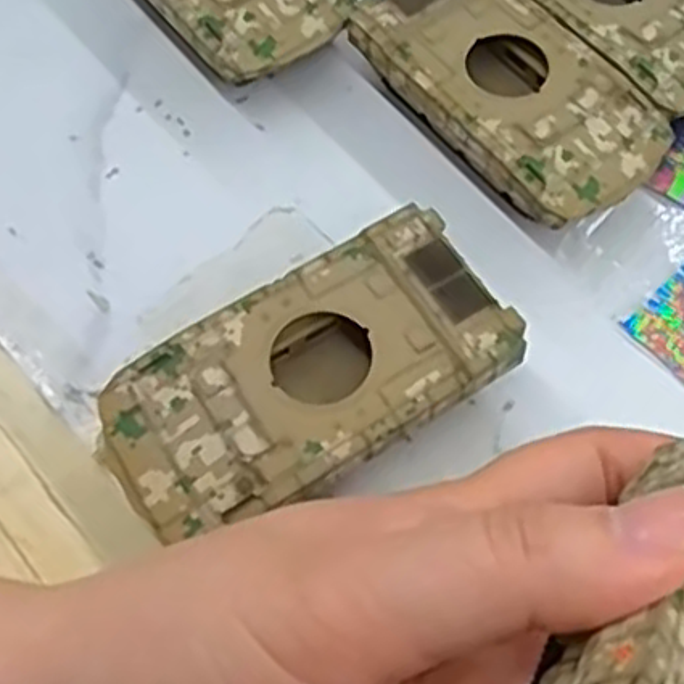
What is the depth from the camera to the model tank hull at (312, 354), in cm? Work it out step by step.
Opposite edges: (117, 482), (481, 281)
True span across the line of sight ≈ 10.4 cm
Span in pixels = √((481 − 117)² + (482 − 281)²) = 416 px
Focal length ≈ 1000 px
Depth = focal length × true span / span in pixels = 1000 × 10.4 / 416 = 25.0 cm
